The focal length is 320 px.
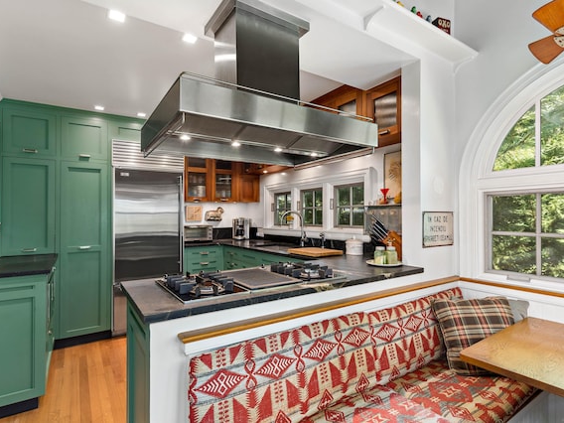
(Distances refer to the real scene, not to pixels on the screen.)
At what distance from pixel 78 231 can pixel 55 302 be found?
767mm

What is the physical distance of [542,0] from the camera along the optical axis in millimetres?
2082

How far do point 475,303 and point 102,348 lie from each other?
3.57 meters

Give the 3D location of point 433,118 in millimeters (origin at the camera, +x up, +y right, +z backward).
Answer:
(720, 1173, -2479)

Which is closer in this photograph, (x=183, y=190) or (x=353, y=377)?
(x=353, y=377)

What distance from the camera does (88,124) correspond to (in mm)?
3603

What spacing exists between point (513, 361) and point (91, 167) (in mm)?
4055

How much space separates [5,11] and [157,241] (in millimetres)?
2546

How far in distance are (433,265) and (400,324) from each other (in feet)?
2.40

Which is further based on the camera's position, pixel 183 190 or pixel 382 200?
pixel 183 190

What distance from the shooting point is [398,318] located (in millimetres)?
1971

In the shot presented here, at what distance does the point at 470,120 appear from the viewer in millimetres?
2519

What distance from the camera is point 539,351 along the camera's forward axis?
154 cm

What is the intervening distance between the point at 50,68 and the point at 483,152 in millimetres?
3518

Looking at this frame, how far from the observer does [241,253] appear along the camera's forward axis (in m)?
4.06

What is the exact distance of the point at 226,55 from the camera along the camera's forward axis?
177 cm

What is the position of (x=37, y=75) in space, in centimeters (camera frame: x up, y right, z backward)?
(116, -209, -270)

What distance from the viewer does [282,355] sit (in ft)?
4.86

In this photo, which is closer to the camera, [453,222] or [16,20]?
[16,20]

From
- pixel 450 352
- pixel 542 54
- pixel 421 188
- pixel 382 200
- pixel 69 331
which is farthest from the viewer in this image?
pixel 69 331

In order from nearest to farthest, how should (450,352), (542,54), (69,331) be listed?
1. (542,54)
2. (450,352)
3. (69,331)

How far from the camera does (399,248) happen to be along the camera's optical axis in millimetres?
2619

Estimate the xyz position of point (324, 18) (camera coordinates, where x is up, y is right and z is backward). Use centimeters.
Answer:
(113, 25, -186)
